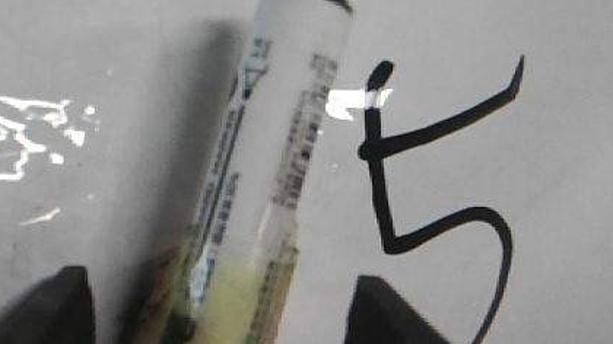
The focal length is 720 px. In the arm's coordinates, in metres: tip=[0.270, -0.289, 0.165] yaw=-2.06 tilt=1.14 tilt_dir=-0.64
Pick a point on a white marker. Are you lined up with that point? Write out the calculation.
White marker: at (263, 223)
Going straight down, the gripper lands at: (217, 325)
Gap right in the image ≈ 0.001 m
Gap up in the image ≈ 0.009 m
Image right, in the arm's axes = (cos(yaw), sin(yaw)) = (cos(-2.06), sin(-2.06)) = (-0.470, -0.883)
Image up, in the arm's axes = (-sin(yaw), cos(yaw)) = (0.883, -0.470)
Move = gap right * image right + gap up * image up = 0.001 * (-0.470, -0.883) + 0.009 * (0.883, -0.470) = (0.007, -0.005) m
New position = tip + move = (0.270, -0.289) + (0.007, -0.005) = (0.277, -0.294) m
Length of the move = sqrt(0.007^2 + (-0.005)^2) = 0.009 m
Lined up (within 0.02 m)? 0.009 < 0.02, so yes
